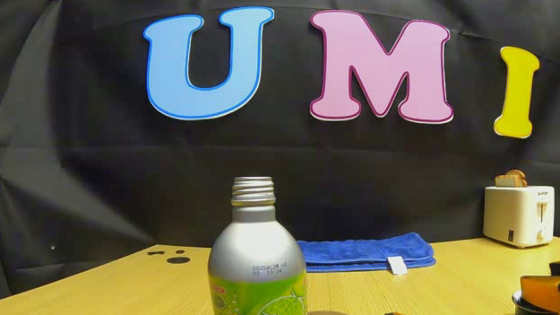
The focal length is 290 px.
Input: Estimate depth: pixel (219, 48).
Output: 23.8 inches
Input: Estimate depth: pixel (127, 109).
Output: 24.5 inches
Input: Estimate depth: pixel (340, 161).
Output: 24.5 inches
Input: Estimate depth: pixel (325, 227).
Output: 25.1 inches
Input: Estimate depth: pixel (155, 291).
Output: 15.1 inches
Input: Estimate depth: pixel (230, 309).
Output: 5.2 inches
